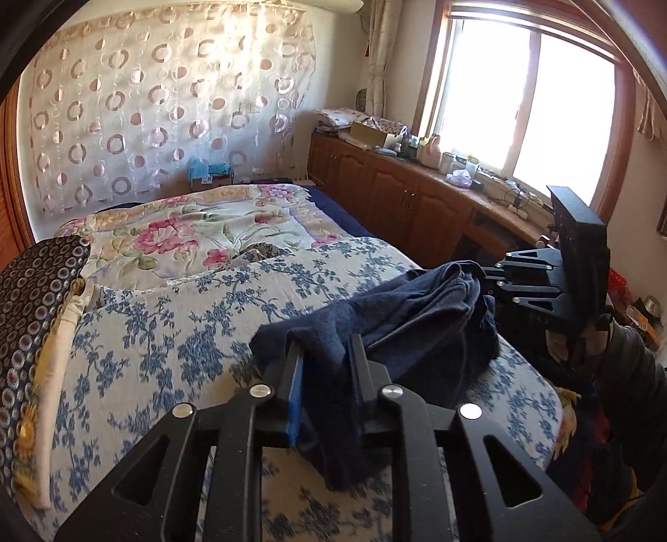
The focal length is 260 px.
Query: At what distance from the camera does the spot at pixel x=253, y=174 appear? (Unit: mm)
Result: 1861 mm.
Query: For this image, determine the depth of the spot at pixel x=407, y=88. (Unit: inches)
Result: 59.0 in.
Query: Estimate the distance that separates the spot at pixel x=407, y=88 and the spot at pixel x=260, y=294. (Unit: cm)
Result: 203.2 cm.
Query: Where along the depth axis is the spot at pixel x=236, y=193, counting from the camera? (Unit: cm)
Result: 119.7 cm.
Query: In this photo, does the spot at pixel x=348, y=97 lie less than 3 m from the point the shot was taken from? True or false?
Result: True.
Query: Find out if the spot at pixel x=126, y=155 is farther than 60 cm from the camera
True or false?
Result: True.
